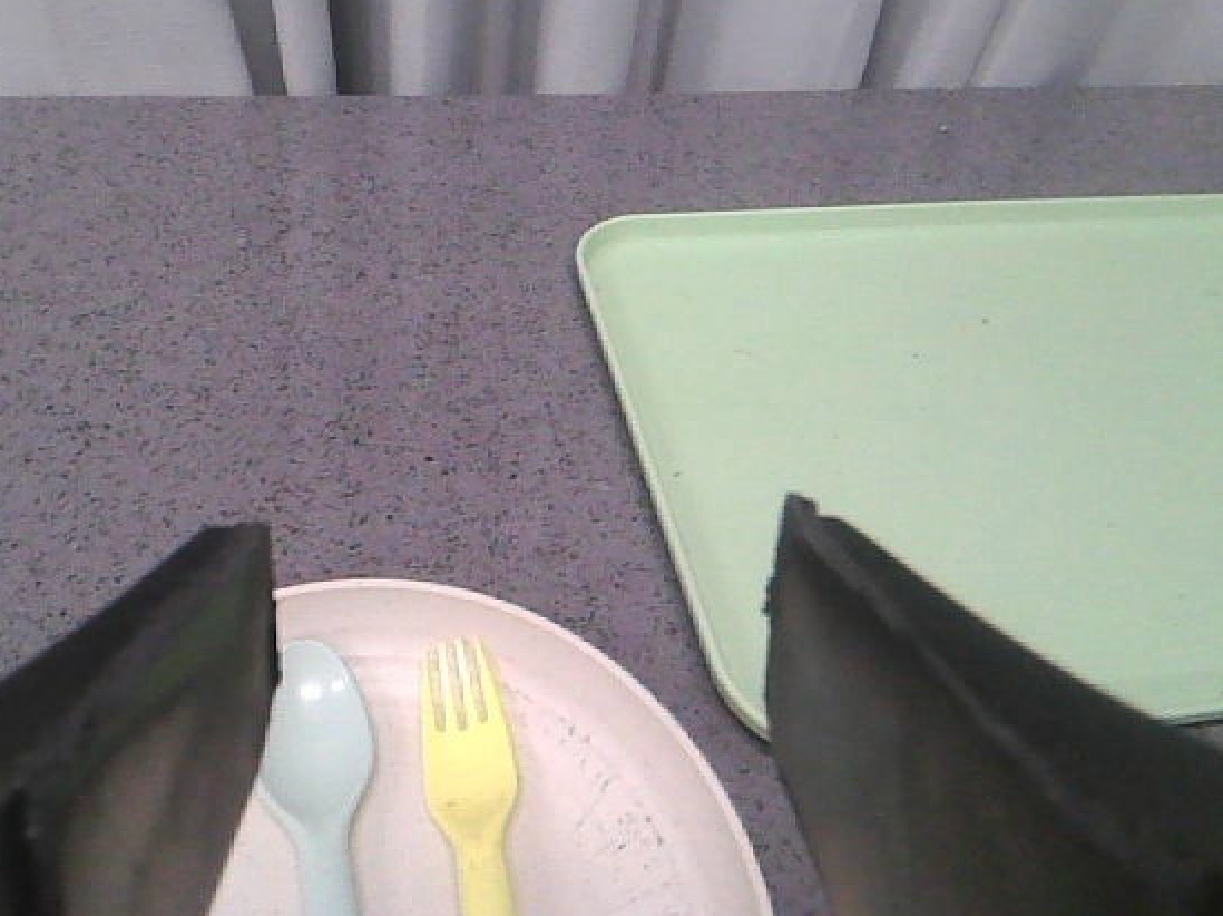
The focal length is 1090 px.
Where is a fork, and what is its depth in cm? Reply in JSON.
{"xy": [471, 774], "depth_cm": 30.1}
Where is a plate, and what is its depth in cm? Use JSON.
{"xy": [624, 830], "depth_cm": 29.6}
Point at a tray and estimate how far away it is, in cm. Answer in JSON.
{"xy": [992, 384], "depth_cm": 44.0}
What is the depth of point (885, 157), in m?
0.588
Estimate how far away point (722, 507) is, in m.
0.387
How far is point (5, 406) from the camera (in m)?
0.403
